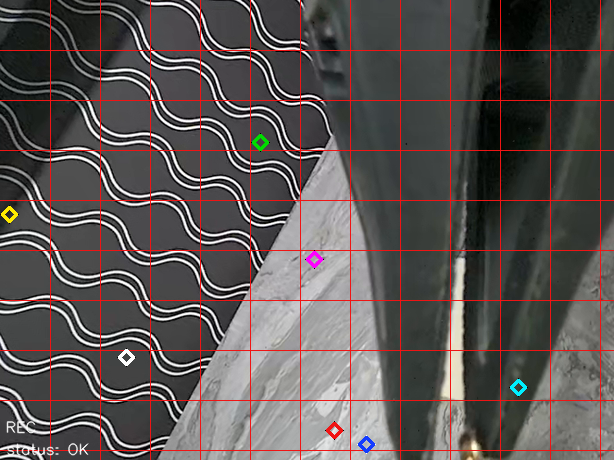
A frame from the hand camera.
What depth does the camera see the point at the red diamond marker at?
0.441 metres.

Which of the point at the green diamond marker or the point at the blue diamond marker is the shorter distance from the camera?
The point at the blue diamond marker.

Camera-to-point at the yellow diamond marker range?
0.605 metres.

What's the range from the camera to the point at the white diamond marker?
0.653 metres.

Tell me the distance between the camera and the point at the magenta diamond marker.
0.578 metres.

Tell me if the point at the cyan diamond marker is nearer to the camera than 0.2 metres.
Yes.

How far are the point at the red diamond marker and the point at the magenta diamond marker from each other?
0.176 metres.

